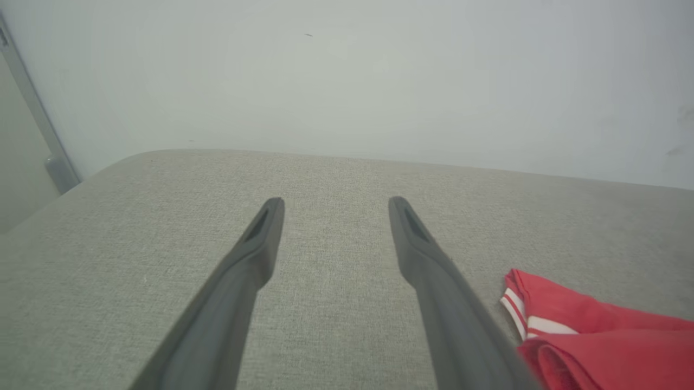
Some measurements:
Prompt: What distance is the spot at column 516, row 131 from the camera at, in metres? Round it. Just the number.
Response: 0.57

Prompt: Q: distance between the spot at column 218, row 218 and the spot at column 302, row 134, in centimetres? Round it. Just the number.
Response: 34

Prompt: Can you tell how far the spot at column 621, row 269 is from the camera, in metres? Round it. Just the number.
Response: 0.24

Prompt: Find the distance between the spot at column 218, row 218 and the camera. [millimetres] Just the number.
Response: 275

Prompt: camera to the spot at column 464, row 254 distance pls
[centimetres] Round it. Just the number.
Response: 25

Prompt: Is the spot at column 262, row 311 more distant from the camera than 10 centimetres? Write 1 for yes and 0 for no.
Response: 1

